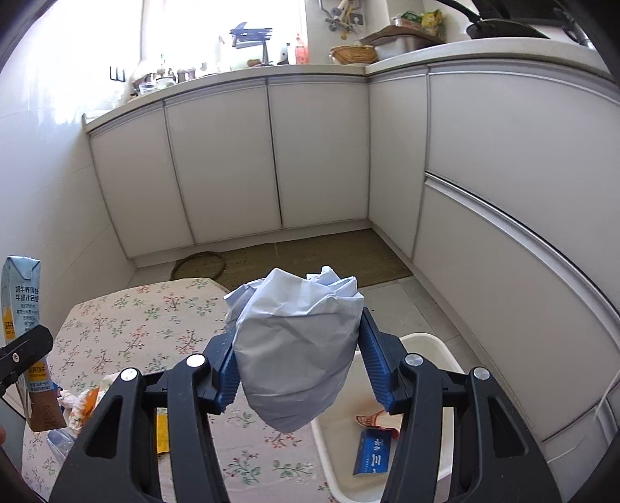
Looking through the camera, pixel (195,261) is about 102.8 cm away.
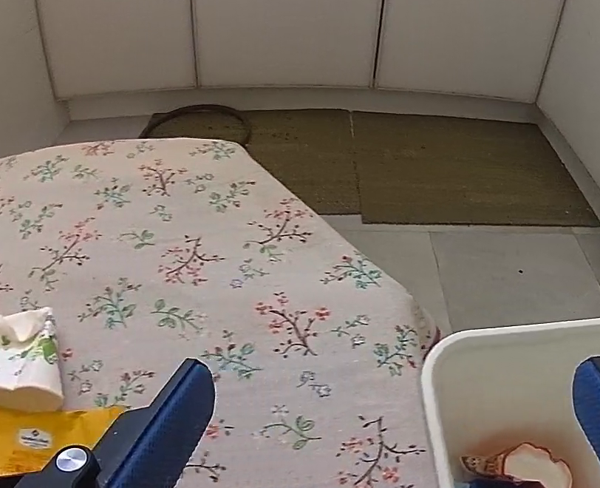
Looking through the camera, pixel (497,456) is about 39.9 cm away.
